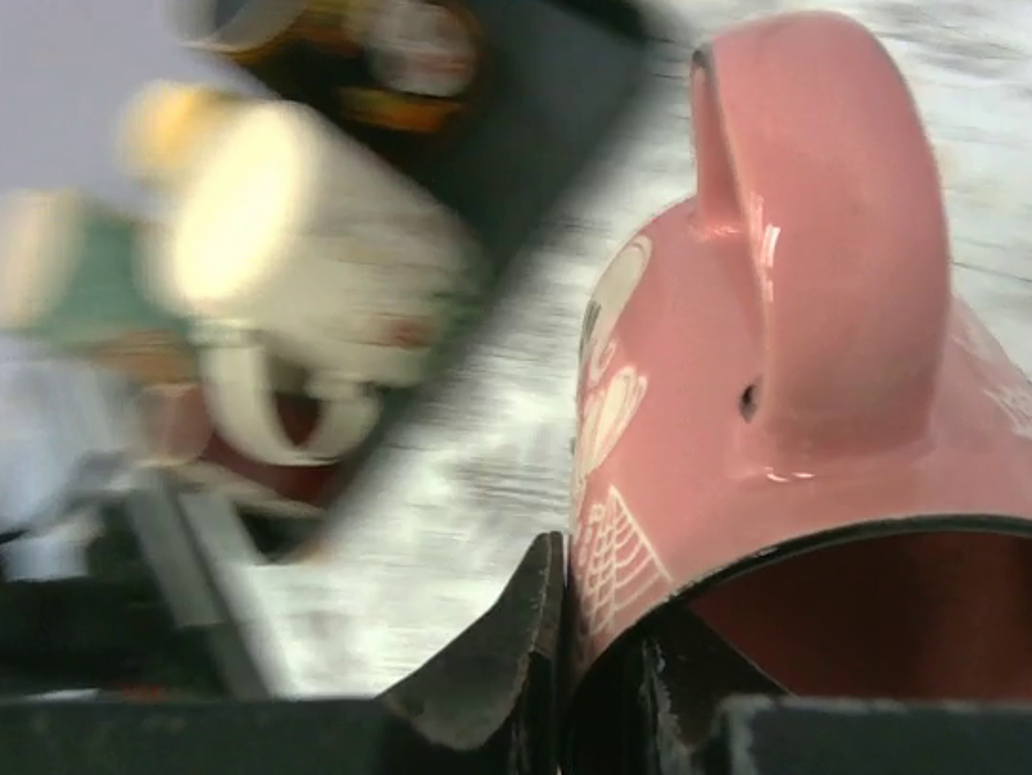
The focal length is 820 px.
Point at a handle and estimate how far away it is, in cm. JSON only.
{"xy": [817, 169], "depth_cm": 8.2}
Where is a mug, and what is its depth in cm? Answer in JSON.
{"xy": [59, 292], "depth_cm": 36.4}
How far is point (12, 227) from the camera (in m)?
0.38
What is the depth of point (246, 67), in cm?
38.5
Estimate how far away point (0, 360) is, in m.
0.65
